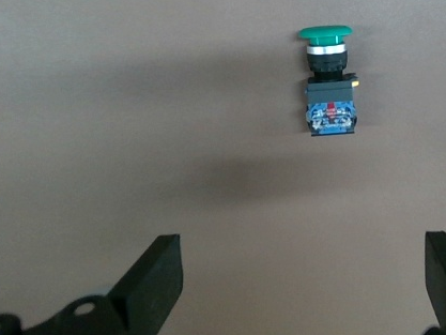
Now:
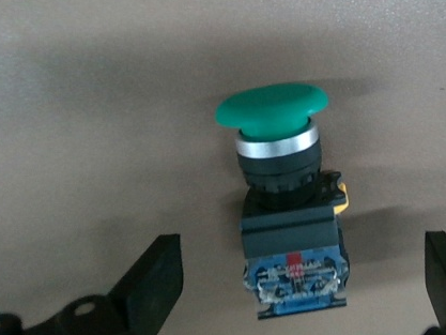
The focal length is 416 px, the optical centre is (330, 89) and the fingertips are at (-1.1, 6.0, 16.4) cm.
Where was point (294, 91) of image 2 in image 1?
[335, 28]
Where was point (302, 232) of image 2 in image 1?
[336, 92]
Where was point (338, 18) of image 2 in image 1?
out of view
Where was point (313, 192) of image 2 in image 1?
[342, 76]
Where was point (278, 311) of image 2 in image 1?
[321, 133]
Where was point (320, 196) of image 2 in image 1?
[345, 78]
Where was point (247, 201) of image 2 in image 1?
[309, 79]
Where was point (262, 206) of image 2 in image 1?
[317, 79]
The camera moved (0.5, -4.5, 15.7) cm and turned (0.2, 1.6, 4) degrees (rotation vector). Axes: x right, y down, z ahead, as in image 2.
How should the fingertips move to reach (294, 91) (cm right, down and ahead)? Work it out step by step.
In image 1: (335, 28)
Lens distortion: small
With the camera's turn undone = (335, 28) rotated by (-0.2, -1.6, -4) degrees = (319, 30)
Shift in y = 30 - 91 = -61 px
Pixels from centre = 30 - 89 = -59 px
Depth = (focal length * move down - pixels from centre * move ahead) / shift = (416 * (-4.5) - (-59) * 15.7) / (-61) = (-1872 - (-926.3)) / (-61) = -945.7 / (-61) = 15.5 cm
Right of the camera = (x - centre x) * depth / focal length = (294 - 330) * 15.5 / 416 = -1.3 cm
Down from the camera = (y - centre y) * depth / focal length = (91 - 89) * 15.5 / 416 = 0.1 cm
From the fingertips = (right, down, depth) - fingertips = (-1.3, 0.1, 15.5) - (-1.1, 6.0, 16.4) = (-0.2, -5.9, -0.9) cm
Would the fingertips close on that exact spot? no
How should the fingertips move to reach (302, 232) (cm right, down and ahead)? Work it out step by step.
In image 1: (336, 92)
Lens distortion: small
With the camera's turn undone = (336, 92) rotated by (-0.2, -1.6, -4) degrees = (325, 93)
Shift in y = 93 - 232 = -139 px
Pixels from centre = 93 - 89 = 4 px
Depth = (focal length * move down - pixels from centre * move ahead) / shift = (416 * (-4.5) - 4 * 15.7) / (-139) = (-1872 - 62.8) / (-139) = -1934.8 / (-139) = 13.9 cm
Right of the camera = (x - centre x) * depth / focal length = (302 - 330) * 13.9 / 416 = -0.9 cm
Down from the camera = (y - centre y) * depth / focal length = (232 - 89) * 13.9 / 416 = 4.8 cm
From the fingertips = (right, down, depth) - fingertips = (-0.9, 4.8, 13.9) - (-1.1, 6.0, 16.4) = (0.2, -1.2, -2.5) cm
Would the fingertips close on that exact spot? maybe
